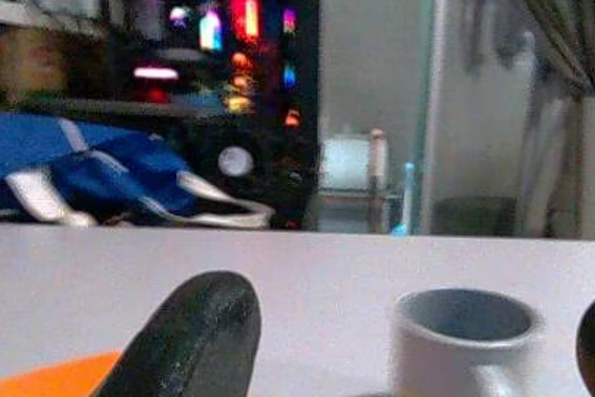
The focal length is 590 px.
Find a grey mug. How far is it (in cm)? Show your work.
Position in the image: (459, 375)
Edges: (392, 369), (527, 389)
Size in pixels = √((527 − 392)² + (389 − 369)²) = 136 px
Real size ≈ 7.4 cm
Depth = focal length × real size / size in pixels = 590 × 7.4 / 136 = 32.1 cm
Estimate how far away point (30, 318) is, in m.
0.47
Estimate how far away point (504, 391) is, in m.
0.30
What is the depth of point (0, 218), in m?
0.79
